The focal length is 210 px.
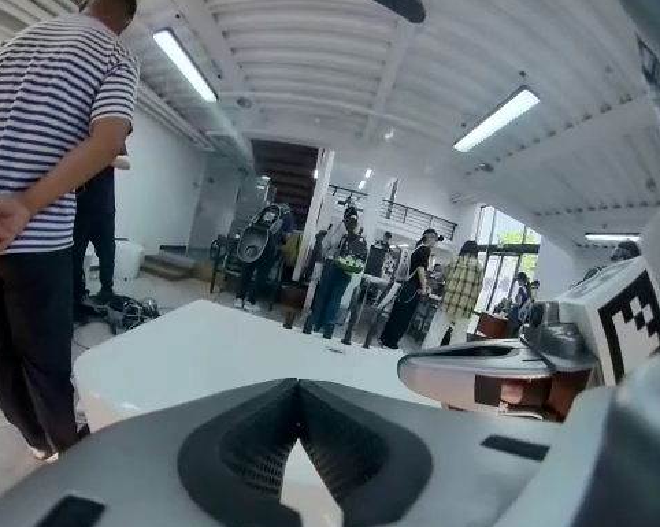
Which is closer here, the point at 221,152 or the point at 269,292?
the point at 269,292

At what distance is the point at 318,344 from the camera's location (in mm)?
940

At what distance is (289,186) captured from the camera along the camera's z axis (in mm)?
4159

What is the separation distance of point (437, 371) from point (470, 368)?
0.76 inches

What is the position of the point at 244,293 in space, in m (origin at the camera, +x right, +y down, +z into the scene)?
(-1.106, 0.387, 2.503)

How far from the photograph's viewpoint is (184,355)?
0.537 m

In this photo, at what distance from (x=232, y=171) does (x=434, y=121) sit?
13.850 ft

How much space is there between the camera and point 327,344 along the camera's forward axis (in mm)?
970

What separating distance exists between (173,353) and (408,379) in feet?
2.357

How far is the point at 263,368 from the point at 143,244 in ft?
11.905

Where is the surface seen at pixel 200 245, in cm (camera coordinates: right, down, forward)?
(-305.2, -46.7, 432.3)

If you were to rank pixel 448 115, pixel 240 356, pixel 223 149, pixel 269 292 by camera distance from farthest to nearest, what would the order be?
1. pixel 223 149
2. pixel 269 292
3. pixel 448 115
4. pixel 240 356

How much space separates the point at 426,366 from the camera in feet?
0.380

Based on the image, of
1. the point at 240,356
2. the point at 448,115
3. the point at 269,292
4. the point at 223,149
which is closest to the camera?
the point at 240,356

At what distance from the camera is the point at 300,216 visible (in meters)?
4.225

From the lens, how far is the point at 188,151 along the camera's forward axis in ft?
10.548

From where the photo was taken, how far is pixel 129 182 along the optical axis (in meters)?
2.100

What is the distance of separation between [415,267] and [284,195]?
300.7 cm

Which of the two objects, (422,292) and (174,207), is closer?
(422,292)

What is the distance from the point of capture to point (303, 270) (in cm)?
346.8

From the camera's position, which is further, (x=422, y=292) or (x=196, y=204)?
(x=196, y=204)

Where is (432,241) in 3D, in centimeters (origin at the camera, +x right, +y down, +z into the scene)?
(130.9, -28.9, 256.4)

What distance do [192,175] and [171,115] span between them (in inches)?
61.70
